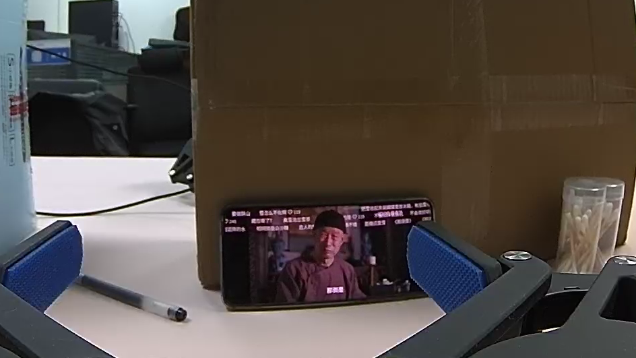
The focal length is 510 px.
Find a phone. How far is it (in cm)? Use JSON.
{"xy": [307, 253], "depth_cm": 35.3}
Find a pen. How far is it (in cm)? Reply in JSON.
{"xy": [124, 296], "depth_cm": 35.0}
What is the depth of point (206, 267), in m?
0.376
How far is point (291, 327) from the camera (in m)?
0.312
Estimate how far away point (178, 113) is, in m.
3.060
